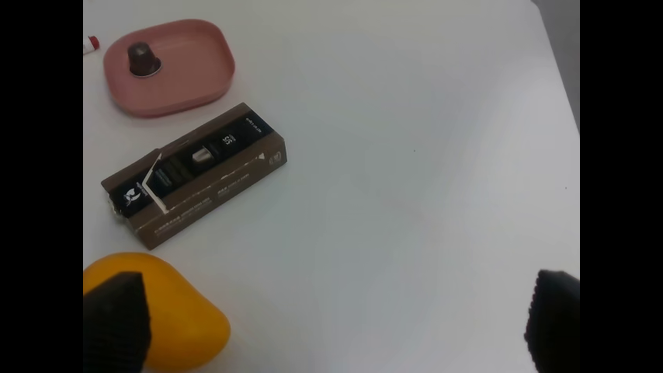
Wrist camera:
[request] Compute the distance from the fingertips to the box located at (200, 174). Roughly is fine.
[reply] 315 millimeters
